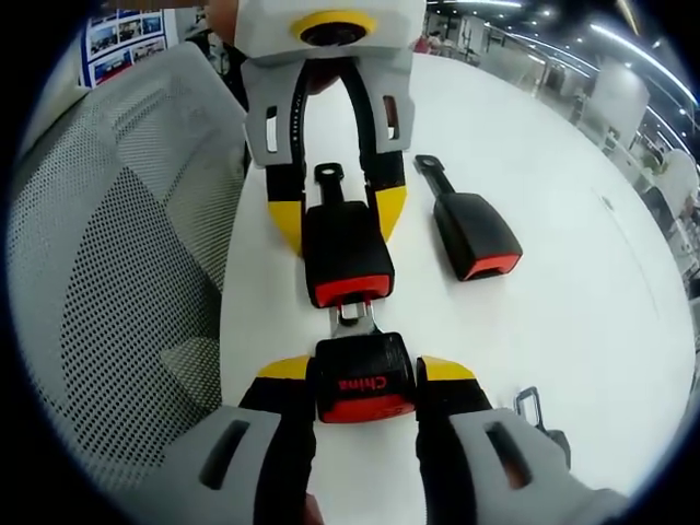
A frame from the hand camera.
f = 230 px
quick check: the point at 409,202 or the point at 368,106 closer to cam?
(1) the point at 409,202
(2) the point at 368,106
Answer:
(2) the point at 368,106
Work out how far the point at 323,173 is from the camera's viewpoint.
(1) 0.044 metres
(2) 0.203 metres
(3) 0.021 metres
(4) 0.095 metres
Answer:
(2) 0.203 metres
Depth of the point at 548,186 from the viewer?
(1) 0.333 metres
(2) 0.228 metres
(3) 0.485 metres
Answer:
(2) 0.228 metres
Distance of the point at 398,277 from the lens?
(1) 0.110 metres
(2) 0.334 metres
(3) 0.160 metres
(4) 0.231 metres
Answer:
(3) 0.160 metres
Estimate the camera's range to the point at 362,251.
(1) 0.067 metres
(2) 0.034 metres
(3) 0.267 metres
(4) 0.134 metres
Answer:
(4) 0.134 metres
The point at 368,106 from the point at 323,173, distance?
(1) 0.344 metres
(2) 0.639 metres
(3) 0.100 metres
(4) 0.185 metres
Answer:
(3) 0.100 metres
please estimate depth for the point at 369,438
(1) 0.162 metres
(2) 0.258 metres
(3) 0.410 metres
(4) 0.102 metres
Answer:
(4) 0.102 metres
